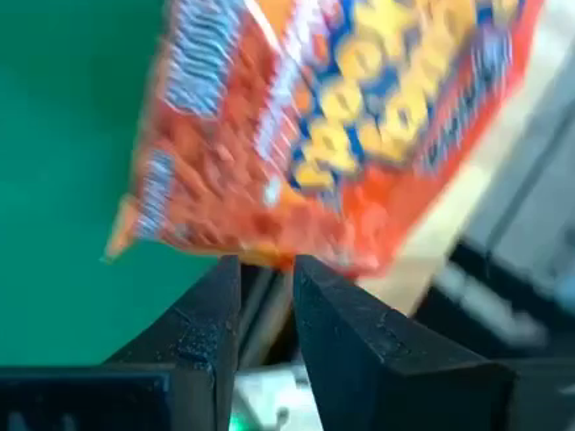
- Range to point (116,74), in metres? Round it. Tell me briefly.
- The distance from the camera to point (116,74) is 0.14 metres.
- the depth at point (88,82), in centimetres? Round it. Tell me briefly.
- The camera is separated from point (88,82) by 13 centimetres.
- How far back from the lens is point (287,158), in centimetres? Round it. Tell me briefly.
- Point (287,158) sits 14 centimetres from the camera.
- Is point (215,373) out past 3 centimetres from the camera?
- Yes.
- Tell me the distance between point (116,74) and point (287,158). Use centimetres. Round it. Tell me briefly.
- In the real scene, point (116,74) and point (287,158) are separated by 6 centimetres, point to point.
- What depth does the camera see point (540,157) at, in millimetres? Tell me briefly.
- Looking through the camera, point (540,157) is about 2000 millimetres away.
